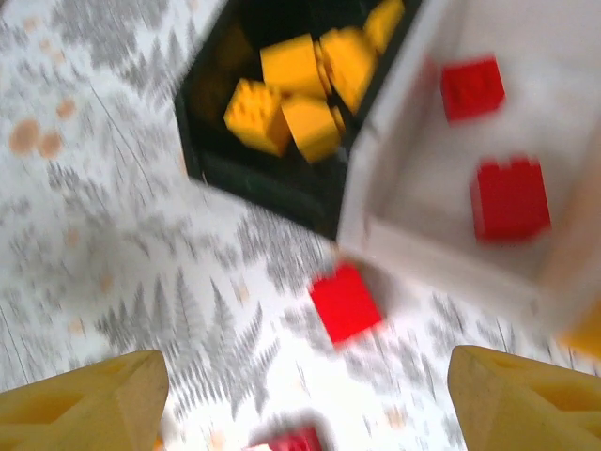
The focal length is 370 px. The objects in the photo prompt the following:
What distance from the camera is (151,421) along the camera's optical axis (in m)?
0.09

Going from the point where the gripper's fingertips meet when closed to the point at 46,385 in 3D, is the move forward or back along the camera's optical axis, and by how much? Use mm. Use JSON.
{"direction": "back", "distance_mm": 22}

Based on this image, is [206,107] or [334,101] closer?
[206,107]

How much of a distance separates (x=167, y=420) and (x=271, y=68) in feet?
0.86

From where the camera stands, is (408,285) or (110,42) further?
(110,42)

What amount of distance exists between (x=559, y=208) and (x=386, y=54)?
13.8cm

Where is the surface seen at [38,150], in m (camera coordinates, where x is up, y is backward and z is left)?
(0.074, -0.360, 0.263)

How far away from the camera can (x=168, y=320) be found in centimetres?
27.8

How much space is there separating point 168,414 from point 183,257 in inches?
4.47

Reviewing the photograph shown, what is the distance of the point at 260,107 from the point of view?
0.24m

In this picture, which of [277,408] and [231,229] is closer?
[277,408]

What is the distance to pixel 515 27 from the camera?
22.4cm

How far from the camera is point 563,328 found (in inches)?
6.74

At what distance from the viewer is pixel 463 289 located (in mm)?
194

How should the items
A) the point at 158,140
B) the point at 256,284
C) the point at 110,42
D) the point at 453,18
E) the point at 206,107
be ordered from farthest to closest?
the point at 110,42 → the point at 158,140 → the point at 256,284 → the point at 206,107 → the point at 453,18

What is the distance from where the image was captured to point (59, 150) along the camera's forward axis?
351 millimetres

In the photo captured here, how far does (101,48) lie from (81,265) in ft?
0.72

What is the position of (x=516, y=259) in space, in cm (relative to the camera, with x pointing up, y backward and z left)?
(-2.1, -21.8, -12.7)

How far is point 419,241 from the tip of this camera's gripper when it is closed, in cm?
12.1

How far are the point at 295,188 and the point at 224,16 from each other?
4.52 inches

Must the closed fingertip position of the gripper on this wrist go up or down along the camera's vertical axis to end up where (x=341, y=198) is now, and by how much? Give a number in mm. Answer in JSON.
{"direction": "up", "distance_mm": 50}

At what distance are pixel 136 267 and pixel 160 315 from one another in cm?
4.6

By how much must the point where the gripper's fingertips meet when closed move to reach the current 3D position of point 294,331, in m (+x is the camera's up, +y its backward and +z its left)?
(-0.036, -0.156, 0.007)

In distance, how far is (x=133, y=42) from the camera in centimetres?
35.4

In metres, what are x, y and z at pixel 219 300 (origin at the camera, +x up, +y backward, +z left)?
(-0.055, -0.270, 0.062)

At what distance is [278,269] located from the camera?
26.2 centimetres

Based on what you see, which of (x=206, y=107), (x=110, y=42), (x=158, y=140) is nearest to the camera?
(x=206, y=107)
